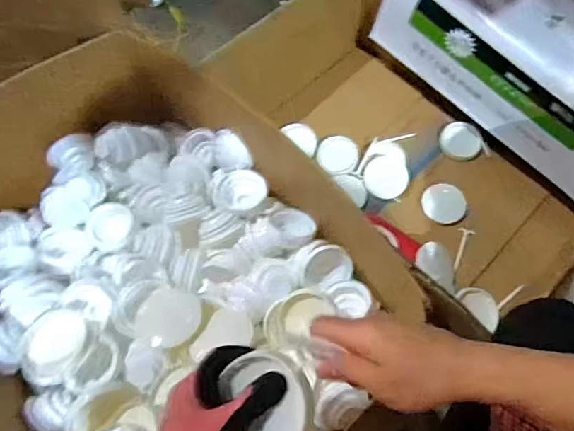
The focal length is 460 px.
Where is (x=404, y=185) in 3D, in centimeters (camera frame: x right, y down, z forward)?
(24.9, -6.4, 94.8)

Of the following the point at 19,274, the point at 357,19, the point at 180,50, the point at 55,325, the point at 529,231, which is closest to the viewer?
the point at 55,325

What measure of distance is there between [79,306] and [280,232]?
31.5 cm

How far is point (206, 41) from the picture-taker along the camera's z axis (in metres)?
1.28

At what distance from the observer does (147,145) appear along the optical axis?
886 millimetres

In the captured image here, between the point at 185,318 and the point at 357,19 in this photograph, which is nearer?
the point at 185,318

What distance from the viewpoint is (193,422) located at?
14.70 inches

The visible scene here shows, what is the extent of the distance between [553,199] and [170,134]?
2.559 feet

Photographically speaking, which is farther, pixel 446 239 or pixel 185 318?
pixel 446 239

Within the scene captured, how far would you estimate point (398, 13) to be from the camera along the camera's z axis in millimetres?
917

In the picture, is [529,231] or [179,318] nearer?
[179,318]

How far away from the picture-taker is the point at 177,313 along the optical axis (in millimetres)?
765

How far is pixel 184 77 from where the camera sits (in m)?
0.85

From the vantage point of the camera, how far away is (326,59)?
1022mm

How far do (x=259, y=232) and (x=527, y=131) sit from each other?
1.792 ft

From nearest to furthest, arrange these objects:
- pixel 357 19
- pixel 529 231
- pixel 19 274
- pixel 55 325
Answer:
pixel 55 325 → pixel 19 274 → pixel 529 231 → pixel 357 19

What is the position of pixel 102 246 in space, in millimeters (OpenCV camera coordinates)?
(-312, 53, 847)

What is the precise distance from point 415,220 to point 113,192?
1.930ft

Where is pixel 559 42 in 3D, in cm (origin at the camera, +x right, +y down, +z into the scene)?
(48.0, -30.5, 75.2)

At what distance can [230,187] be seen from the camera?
830 millimetres

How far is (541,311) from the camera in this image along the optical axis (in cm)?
44.8

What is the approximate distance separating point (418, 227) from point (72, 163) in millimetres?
662

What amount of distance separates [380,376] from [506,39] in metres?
0.73
